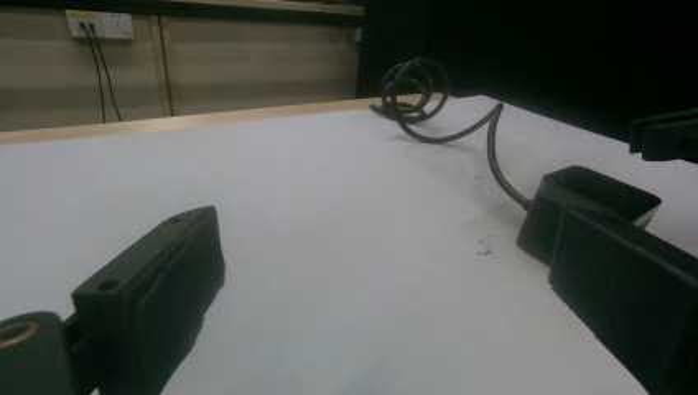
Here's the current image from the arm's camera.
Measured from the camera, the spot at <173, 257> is 6.8 cm away.
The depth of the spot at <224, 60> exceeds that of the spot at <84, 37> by 29.6 cm.
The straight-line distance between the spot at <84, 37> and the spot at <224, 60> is 45.2 cm.
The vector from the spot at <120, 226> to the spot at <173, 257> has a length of 21.0 cm.
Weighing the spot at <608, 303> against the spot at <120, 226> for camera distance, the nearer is the spot at <608, 303>.
